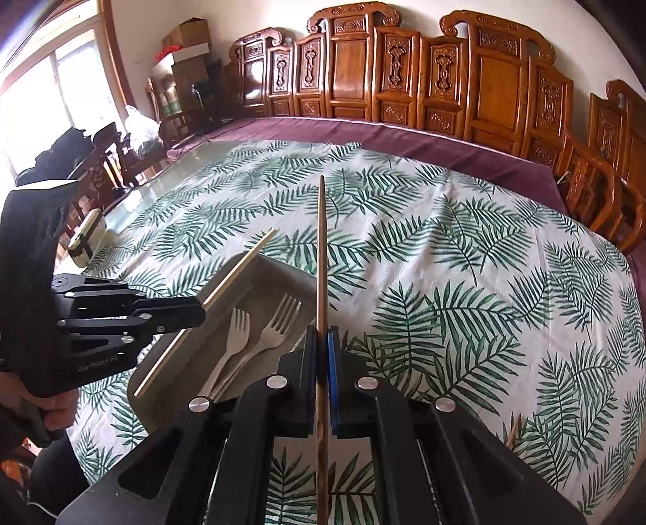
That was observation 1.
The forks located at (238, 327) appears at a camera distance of 245 millimeters.
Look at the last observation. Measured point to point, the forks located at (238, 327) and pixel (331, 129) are 989 millimeters apart.
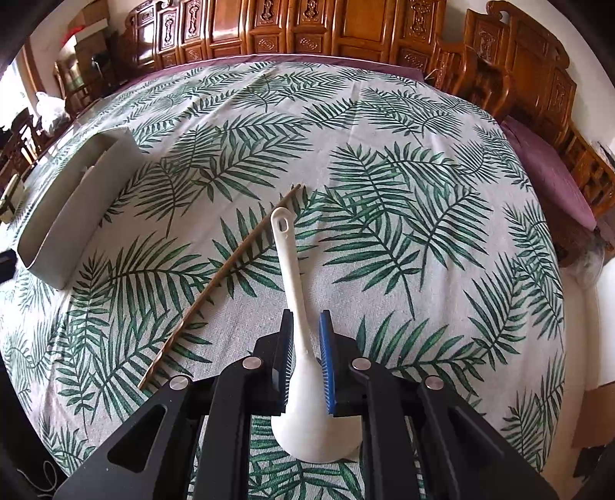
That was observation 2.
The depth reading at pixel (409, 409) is 61 millimeters.
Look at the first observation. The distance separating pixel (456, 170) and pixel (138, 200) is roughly 960 millimeters.
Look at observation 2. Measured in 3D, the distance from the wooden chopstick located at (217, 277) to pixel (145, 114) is 422 millimeters.
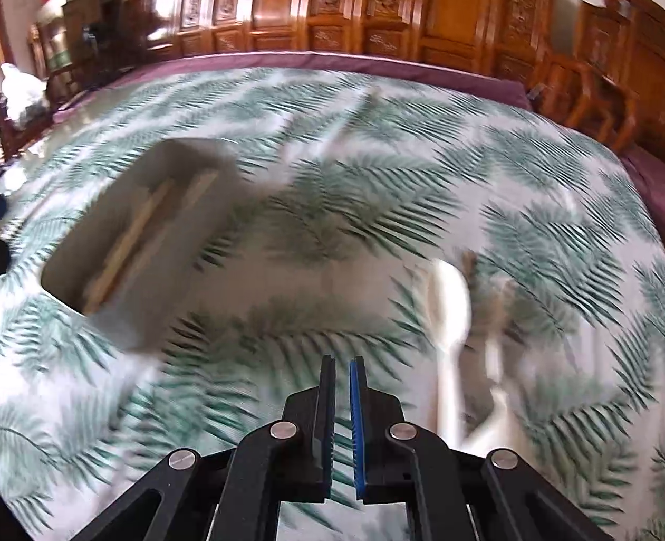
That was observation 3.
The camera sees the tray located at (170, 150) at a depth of 310 millimeters.
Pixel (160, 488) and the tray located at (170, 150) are 345 millimeters apart.
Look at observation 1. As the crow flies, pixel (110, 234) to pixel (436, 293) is 725 millimeters.
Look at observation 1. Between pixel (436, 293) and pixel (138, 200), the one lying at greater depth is pixel (138, 200).
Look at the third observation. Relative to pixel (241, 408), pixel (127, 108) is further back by 357 millimeters.
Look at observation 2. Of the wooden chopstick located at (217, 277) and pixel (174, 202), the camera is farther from pixel (174, 202).
